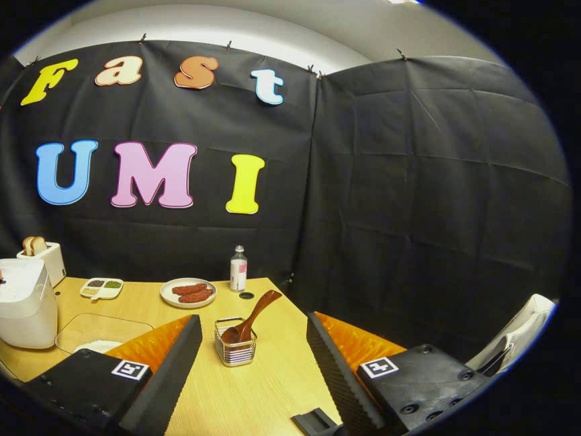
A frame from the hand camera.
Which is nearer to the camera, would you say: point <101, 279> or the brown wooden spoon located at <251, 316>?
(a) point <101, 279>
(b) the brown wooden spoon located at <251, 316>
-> b
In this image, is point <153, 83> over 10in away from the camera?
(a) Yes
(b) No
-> a
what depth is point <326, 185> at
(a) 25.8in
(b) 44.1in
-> b
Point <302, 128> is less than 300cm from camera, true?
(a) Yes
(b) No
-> a
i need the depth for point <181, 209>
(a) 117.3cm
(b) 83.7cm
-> b
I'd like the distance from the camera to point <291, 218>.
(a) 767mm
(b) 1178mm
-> b
